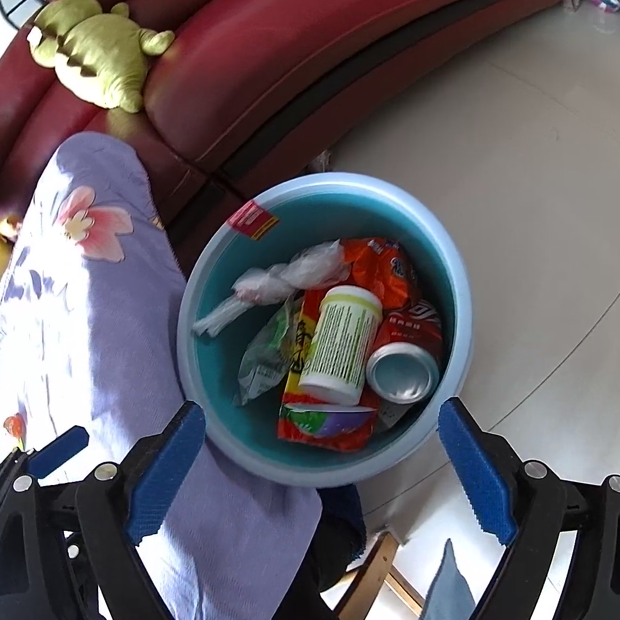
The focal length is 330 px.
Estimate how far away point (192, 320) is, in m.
0.270
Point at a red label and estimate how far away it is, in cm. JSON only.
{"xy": [251, 219], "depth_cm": 27.1}
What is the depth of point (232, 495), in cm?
20.4
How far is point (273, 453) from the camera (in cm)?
22.7
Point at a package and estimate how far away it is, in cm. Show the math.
Pixel: (266, 361)
Edge pixels: (251, 399), (290, 297)
Apparent span = √((290 − 251)² + (399 − 297)²) = 109 px
True span ≈ 9.6 cm
Depth = focal length × true span / apparent span = 330 × 9.6 / 109 = 29.1 cm
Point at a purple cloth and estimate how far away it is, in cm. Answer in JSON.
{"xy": [79, 344], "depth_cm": 23.0}
